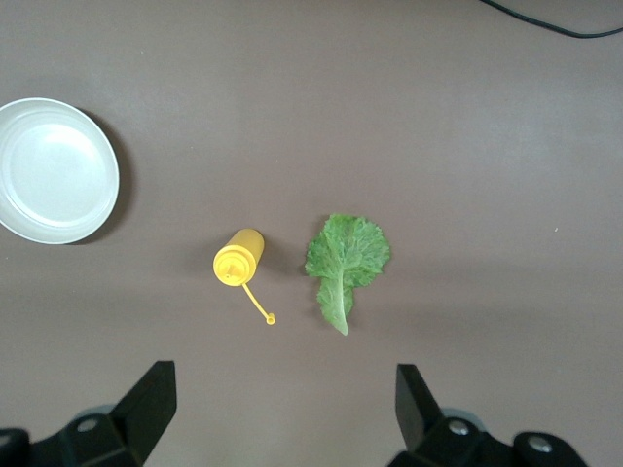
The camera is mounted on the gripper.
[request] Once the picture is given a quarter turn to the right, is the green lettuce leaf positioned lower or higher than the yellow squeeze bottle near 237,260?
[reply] lower
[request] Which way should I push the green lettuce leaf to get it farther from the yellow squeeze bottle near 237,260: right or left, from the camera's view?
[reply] right
